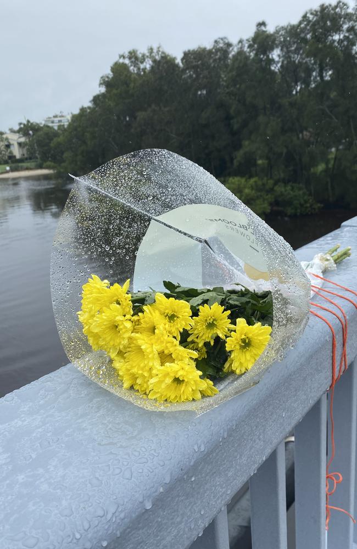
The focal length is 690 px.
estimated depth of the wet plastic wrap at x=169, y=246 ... 1.04 m.
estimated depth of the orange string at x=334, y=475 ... 1.11 m.
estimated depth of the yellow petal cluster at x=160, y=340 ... 0.82 m.
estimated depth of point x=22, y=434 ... 0.77 m.
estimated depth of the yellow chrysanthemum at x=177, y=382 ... 0.80 m.
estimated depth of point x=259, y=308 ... 0.91 m.
